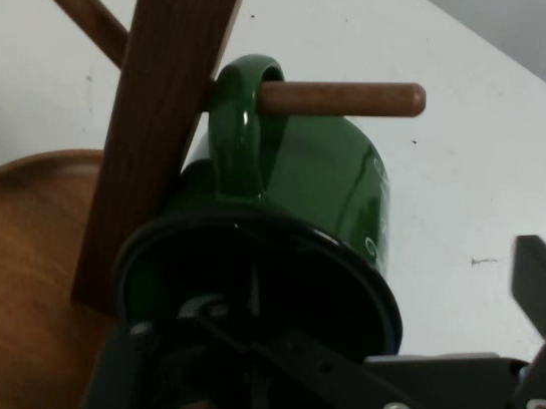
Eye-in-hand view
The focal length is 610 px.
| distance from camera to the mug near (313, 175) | 18.2 cm |
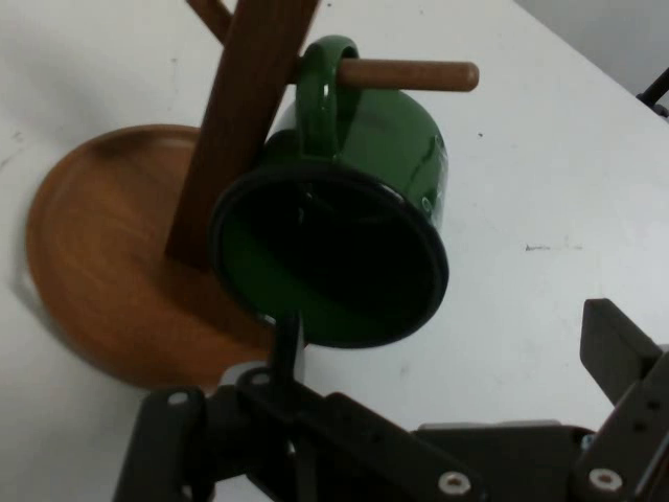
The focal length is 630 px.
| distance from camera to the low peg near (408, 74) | 20.0 cm |
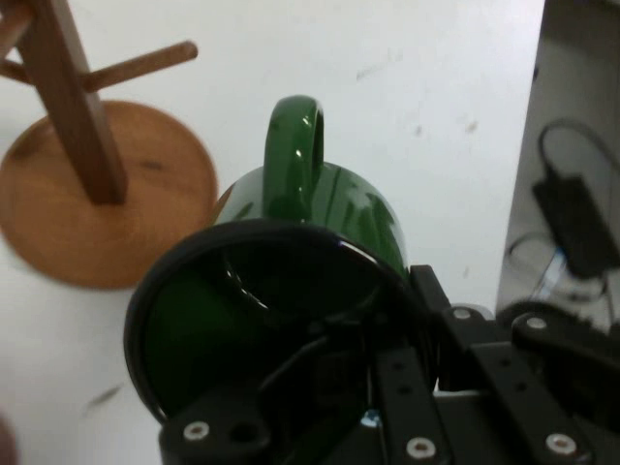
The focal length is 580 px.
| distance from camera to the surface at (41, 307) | 38.1 cm |
